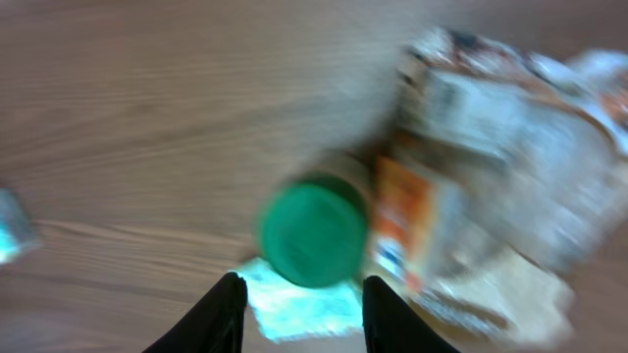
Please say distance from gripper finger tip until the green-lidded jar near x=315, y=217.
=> 83 mm.
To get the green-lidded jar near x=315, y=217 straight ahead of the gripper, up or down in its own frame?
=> Down.
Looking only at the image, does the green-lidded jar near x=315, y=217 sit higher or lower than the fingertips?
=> Higher.
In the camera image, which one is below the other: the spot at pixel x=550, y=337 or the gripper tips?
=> The spot at pixel x=550, y=337.
